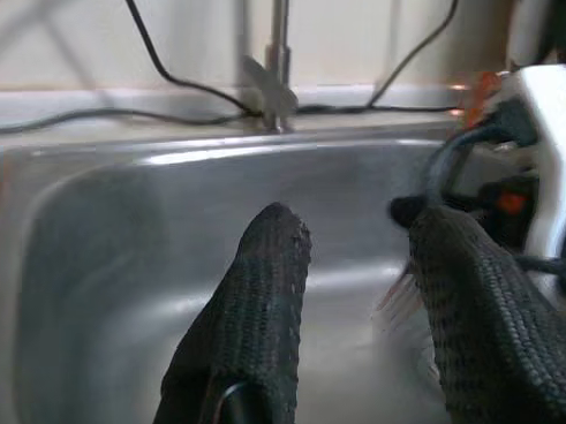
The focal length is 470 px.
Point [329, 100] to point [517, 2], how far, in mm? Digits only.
271
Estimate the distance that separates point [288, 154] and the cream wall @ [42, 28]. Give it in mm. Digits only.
263
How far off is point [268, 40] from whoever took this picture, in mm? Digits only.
535
